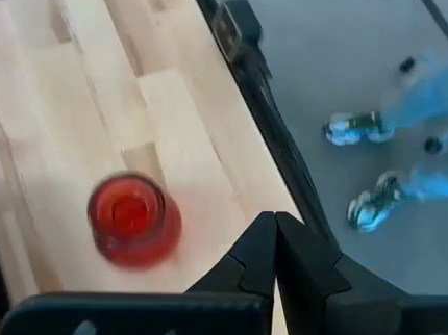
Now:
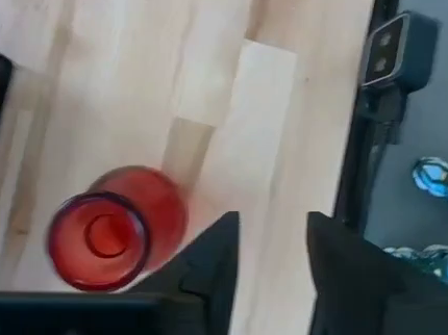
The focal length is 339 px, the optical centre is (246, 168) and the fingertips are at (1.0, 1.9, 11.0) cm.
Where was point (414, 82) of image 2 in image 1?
[254, 34]
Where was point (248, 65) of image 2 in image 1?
[149, 92]
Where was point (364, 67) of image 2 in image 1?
[223, 51]
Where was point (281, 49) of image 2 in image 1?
[164, 70]
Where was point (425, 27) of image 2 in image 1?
[238, 3]
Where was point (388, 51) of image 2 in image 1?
[228, 29]
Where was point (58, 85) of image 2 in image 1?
[22, 180]
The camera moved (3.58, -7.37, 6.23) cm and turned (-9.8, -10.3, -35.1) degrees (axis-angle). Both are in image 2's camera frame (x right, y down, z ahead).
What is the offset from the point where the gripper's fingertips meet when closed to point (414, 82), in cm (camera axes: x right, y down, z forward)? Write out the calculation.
Match in image 1: (254, 34)
Lens distortion: small
With the camera's turn undone = (254, 34) rotated by (9.8, 10.3, 35.1) degrees = (421, 11)
Shift in y = 11 - 82 = -71 px
Pixels from centre = 11 - 168 = -157 px
Depth = (focal length · move down - pixels from centre · move ahead) / shift = (339 · (-7.37) - (-157) · 6.23) / (-71) = (-2498.43 - (-978.11)) / (-71) = -1520.32 / (-71) = 21.4 cm
Right of the camera = (x - centre x) · depth / focal length = (414 - 246) · 21.4 / 339 = 10.6 cm
Down from the camera = (y - centre y) · depth / focal length = (82 - 168) · 21.4 / 339 = -5.4 cm
Offset = (right, down, depth) - fingertips = (10.6, -5.4, 21.4) - (1.0, 1.9, 11.0) = (9.6, -7.3, 10.4) cm
Is that point where the fingertips would close? no
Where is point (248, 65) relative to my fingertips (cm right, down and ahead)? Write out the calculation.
Match in image 1: (149, 92)
Lens distortion: small
With the camera's turn undone = (149, 92) rotated by (9.8, 10.3, 35.1) degrees = (286, 7)
Shift in y = 7 - 65 = -58 px
Pixels from centre = 7 - 168 = -161 px
Depth = (focal length · move down - pixels from centre · move ahead) / shift = (339 · (-7.37) - (-161) · 6.23) / (-58) = (-2498.43 - (-1003.03)) / (-58) = -1495.4 / (-58) = 25.8 cm
Right of the camera = (x - centre x) · depth / focal length = (248 - 246) · 25.8 / 339 = 0.2 cm
Down from the camera = (y - centre y) · depth / focal length = (65 - 168) · 25.8 / 339 = -7.8 cm
Offset = (right, down, depth) - fingertips = (0.2, -7.8, 25.8) - (1.0, 1.9, 11.0) = (-0.8, -9.7, 14.8) cm
Is that point where the fingertips would close? no
